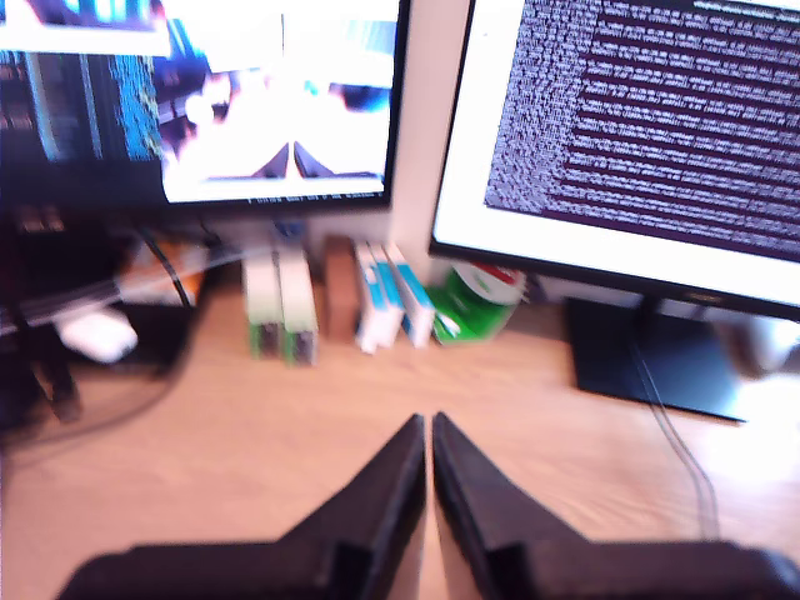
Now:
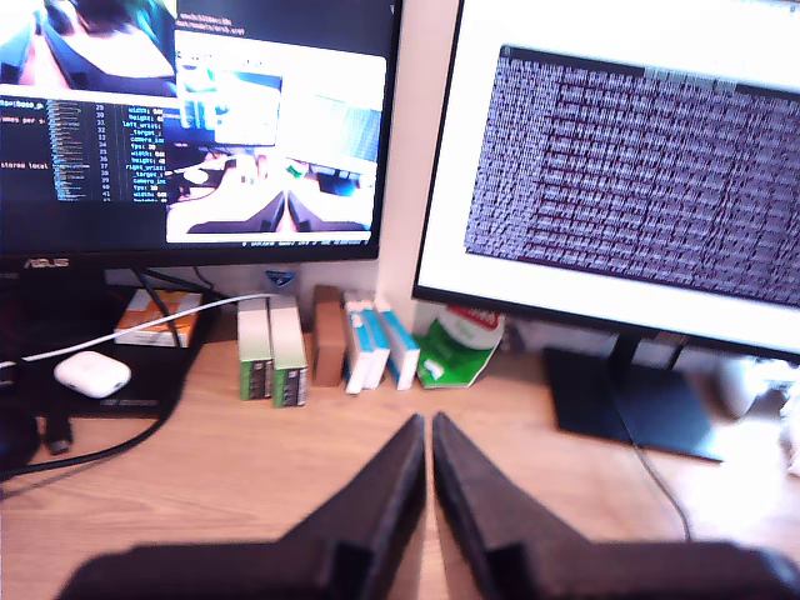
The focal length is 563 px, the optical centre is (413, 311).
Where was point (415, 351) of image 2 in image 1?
[431, 310]
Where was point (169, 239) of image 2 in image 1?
[169, 199]
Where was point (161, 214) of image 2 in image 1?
[158, 173]
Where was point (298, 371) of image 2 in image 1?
[309, 334]
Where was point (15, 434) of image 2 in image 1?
[22, 405]
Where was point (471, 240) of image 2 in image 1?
[492, 192]
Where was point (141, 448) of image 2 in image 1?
[152, 414]
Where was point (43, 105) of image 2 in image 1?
[20, 59]
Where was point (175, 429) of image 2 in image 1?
[185, 393]
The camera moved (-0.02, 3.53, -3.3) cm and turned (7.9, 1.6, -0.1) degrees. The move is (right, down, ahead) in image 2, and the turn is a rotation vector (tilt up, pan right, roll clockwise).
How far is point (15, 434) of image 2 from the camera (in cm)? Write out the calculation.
In image 1: (22, 405)
Lens distortion: small
With the camera's turn undone = (22, 405) rotated by (-7.9, -1.6, 0.1) degrees = (-16, 489)
Parallax in y = 489 - 434 = 55 px
Pixels from centre = 489 - 311 = 178 px
Depth = (focal length · move down - pixels from centre · move ahead) / parallax = (563 · 3.53 - 178 · (-3.3)) / 55 = (1987.39 - (-587.4)) / 55 = 2574.79 / 55 = 46.8 cm
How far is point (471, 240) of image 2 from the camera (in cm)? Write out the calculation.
In image 1: (492, 192)
Lens distortion: small
With the camera's turn undone = (492, 192) rotated by (-7.9, -1.6, 0.1) degrees = (475, 272)
Parallax in y = 272 - 240 = 32 px
Pixels from centre = 272 - 311 = -39 px
Depth = (focal length · move down - pixels from centre · move ahead) / parallax = (563 · 3.53 - (-39) · (-3.3)) / 32 = (1987.39 - 128.7) / 32 = 1858.69 / 32 = 58.1 cm
